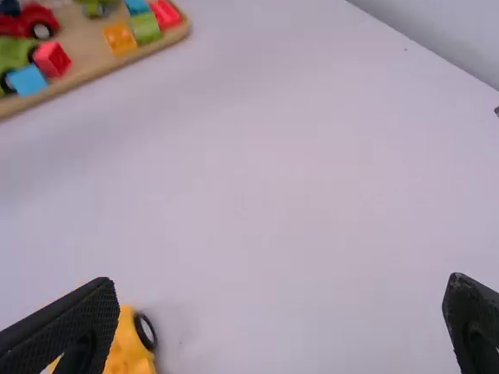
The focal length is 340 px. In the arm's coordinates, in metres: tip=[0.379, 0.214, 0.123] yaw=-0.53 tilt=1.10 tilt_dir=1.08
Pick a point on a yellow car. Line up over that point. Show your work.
Yellow car: at (134, 343)
Where the gripper would land: (300, 370)
Gap right in the picture ≈ -0.106 m
Gap up in the picture ≈ 0.013 m
Picture right, in the arm's axes = (cos(yaw), sin(yaw)) = (cos(-0.53), sin(-0.53)) = (0.863, -0.506)
Picture up, in the arm's axes = (-sin(yaw), cos(yaw)) = (0.506, 0.863)
Move = gap right * picture right + gap up * picture up = -0.106 * (0.863, -0.506) + 0.013 * (0.506, 0.863) = (-0.085, 0.065) m
Goal = tip + move = (0.379, 0.214) + (-0.085, 0.065) = (0.294, 0.279) m
Length of the move = sqrt((-0.085)^2 + 0.065^2) = 0.107 m
Lined up already (within 0.02 m)? 0.107 >= 0.02, so no
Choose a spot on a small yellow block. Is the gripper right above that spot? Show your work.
Small yellow block: at (121, 40)
Where the gripper would land: (300, 370)
Gap right in the picture ≈ -0.211 m
Gap up in the picture ≈ 0.363 m
Picture right, in the arm's axes = (cos(yaw), sin(yaw)) = (cos(-0.53), sin(-0.53)) = (0.863, -0.506)
Picture up, in the arm's axes = (-sin(yaw), cos(yaw)) = (0.506, 0.863)
Move = gap right * picture right + gap up * picture up = -0.211 * (0.863, -0.506) + 0.363 * (0.506, 0.863) = (0.002, 0.420) m
Goal = tip + move = (0.379, 0.214) + (0.002, 0.420) = (0.381, 0.634) m
Length of the move = sqrt(0.002^2 + 0.420^2) = 0.420 m
Lined up (within 0.02 m)? 0.420 >= 0.02, so no
